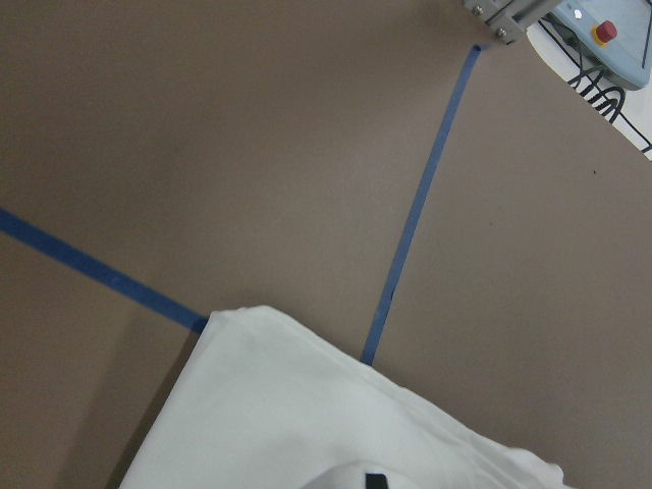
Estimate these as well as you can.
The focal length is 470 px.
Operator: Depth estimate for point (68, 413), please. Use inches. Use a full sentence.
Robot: Point (68, 413) appears at a camera distance of 9.5 inches.
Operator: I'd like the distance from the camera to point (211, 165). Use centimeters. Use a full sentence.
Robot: The camera sees point (211, 165) at a depth of 30.6 centimeters.
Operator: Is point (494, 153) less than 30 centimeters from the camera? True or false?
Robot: false
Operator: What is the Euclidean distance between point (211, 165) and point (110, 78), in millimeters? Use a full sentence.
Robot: Between point (211, 165) and point (110, 78), the distance is 78 millimeters.
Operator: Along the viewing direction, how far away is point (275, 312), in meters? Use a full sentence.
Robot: From the lens, point (275, 312) is about 0.301 meters away.
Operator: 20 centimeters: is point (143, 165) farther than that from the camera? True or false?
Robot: true
